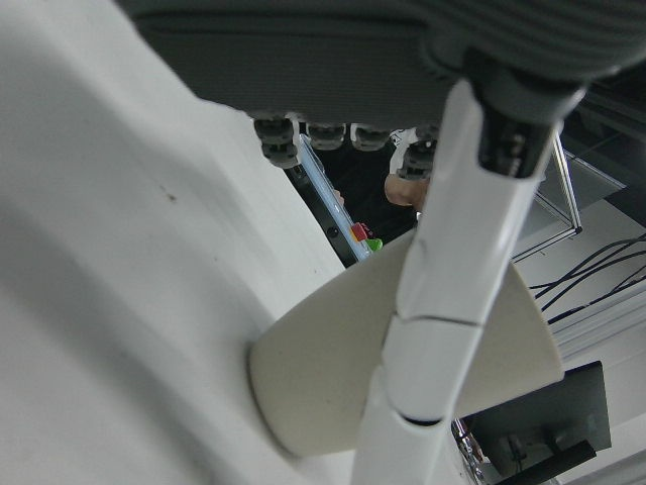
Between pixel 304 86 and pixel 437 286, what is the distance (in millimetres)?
44

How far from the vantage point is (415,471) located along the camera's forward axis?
0.350ft

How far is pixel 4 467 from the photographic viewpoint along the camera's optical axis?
80 mm

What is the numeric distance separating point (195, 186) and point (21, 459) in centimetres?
16.9

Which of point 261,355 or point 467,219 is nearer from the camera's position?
point 467,219

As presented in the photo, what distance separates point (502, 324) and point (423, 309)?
3.04 inches

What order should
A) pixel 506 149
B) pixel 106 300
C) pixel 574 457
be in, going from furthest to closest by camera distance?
pixel 574 457 → pixel 106 300 → pixel 506 149

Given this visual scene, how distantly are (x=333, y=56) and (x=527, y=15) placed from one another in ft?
0.104

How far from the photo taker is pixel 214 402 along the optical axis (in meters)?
0.153

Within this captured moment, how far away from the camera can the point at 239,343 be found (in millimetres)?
193

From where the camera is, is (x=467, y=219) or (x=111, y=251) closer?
(x=467, y=219)

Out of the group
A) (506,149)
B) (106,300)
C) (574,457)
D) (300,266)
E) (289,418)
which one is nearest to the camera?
(506,149)

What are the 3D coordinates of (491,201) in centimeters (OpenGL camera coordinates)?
(2.7, 0.6, -7.5)

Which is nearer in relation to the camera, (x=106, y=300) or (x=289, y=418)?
(x=106, y=300)

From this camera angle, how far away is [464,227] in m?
0.078

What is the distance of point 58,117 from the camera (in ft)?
0.493

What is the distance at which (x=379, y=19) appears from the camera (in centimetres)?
7.1

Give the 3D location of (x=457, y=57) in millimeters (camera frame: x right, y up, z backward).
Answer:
(20, 28, -72)

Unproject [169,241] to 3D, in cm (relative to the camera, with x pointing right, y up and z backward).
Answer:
(-6.0, -0.1, -17.9)

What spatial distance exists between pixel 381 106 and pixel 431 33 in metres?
0.021

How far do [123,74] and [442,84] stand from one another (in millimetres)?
190

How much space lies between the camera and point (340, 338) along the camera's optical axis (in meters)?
0.169

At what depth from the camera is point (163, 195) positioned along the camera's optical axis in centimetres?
19.6
